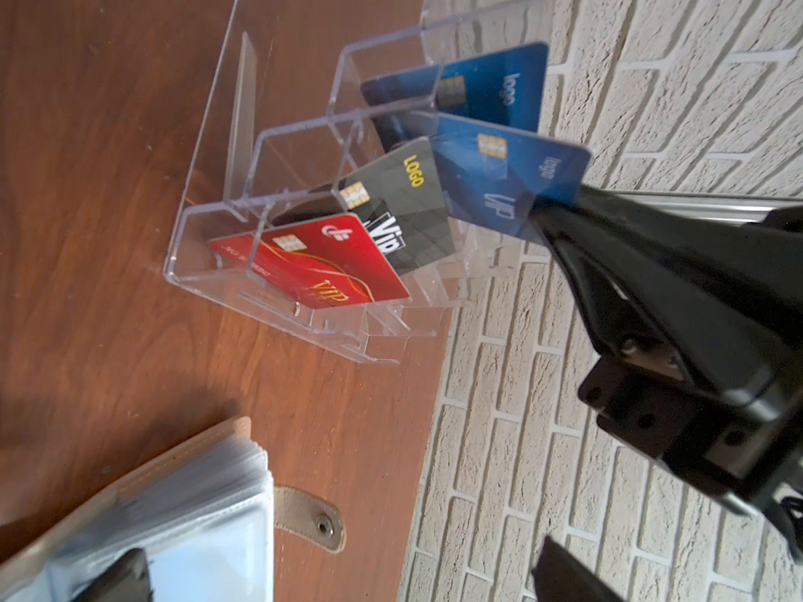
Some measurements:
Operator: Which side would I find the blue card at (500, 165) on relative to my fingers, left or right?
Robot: right
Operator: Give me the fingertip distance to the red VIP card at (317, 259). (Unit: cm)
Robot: around 9.3 cm
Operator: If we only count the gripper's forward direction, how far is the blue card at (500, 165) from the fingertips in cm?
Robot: around 7.8 cm
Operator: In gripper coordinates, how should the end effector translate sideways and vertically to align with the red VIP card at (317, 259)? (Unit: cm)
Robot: left: 1.0 cm and up: 4.5 cm
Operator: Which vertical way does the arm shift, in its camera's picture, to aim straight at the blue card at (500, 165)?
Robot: up
